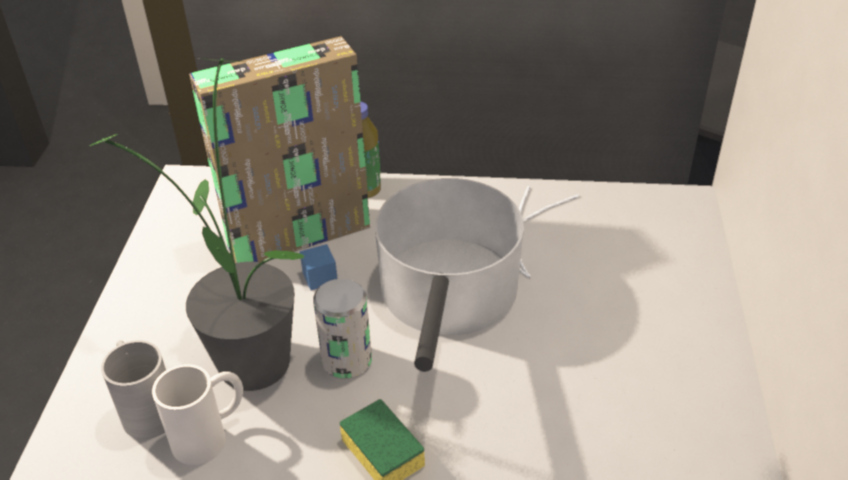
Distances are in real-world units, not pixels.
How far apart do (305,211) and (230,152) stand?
0.16 m

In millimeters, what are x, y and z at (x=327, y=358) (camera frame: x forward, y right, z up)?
(1169, -122, -150)

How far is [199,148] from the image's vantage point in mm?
2746

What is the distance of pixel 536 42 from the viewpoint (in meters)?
1.61

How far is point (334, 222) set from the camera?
137.1 cm

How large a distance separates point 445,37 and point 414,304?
599 mm

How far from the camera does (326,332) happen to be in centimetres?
113.3

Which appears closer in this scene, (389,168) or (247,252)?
(247,252)

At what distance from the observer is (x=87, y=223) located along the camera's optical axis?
2737 mm

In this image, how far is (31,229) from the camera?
2.72 meters

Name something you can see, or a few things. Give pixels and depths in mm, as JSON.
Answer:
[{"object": "mug", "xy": [137, 394], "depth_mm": 1070}, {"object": "block", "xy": [318, 266], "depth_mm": 1287}]

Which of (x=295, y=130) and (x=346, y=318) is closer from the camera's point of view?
(x=346, y=318)

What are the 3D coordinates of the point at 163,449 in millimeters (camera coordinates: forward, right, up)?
(1113, -314, -253)

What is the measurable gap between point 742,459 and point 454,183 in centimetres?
52.6

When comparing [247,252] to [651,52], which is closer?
[247,252]

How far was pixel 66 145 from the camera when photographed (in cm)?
303.7

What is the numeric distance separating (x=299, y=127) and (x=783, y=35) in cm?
62.6

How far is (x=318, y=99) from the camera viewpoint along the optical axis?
122.6cm
